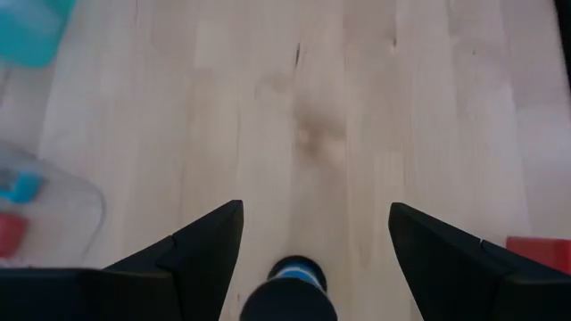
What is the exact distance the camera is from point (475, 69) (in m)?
0.251

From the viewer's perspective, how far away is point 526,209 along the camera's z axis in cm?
22.6

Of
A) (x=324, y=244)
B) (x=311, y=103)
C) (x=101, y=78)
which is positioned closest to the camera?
(x=324, y=244)

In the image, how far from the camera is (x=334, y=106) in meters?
0.254

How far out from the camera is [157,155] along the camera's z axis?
0.256 metres

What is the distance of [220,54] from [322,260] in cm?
20.6

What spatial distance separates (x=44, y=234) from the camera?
0.249 meters

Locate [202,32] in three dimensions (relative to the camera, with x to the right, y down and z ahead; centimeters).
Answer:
(-8.3, -12.7, 27.9)

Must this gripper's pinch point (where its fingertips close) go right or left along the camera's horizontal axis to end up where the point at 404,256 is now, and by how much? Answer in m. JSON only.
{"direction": "right", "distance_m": 0.028}

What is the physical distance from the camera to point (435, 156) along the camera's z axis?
239 millimetres

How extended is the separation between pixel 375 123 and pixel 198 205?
0.166 meters

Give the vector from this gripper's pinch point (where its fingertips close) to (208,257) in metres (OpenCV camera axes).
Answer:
(-0.031, 0.005, -0.035)

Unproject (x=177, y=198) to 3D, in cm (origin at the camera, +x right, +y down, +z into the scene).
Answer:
(-9.4, 3.0, 24.7)

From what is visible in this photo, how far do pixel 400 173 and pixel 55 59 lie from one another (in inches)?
13.62

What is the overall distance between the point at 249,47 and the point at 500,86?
225mm

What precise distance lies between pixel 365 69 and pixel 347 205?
0.123 meters

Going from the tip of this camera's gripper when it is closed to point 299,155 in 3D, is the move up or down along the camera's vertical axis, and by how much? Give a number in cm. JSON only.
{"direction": "up", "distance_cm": 2.6}

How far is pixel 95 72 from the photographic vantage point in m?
0.279

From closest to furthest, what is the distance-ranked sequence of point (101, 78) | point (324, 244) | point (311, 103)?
point (324, 244), point (311, 103), point (101, 78)

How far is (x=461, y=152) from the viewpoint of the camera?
23.8 centimetres

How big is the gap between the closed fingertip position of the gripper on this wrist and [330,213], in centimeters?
13.0

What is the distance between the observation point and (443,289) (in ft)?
0.242

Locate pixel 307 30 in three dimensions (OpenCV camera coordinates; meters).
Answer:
(0.018, -0.125, 0.271)

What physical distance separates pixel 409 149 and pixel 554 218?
121mm

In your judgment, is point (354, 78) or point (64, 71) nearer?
point (354, 78)

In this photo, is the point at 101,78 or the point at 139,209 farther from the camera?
the point at 101,78
